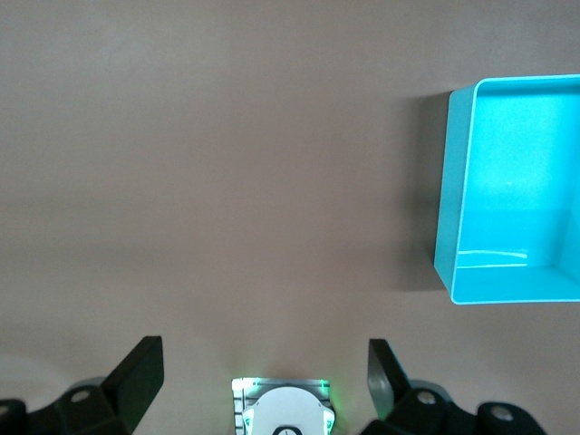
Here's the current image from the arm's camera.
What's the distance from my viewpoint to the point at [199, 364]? Approx. 69.9 cm.
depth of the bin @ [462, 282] Approx. 59.2 cm.
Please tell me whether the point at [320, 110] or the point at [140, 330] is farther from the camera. The point at [140, 330].
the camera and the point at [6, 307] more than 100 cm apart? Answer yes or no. No.
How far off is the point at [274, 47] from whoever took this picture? Approx. 51.8 cm.
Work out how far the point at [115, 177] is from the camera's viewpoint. Approx. 58.2 cm.
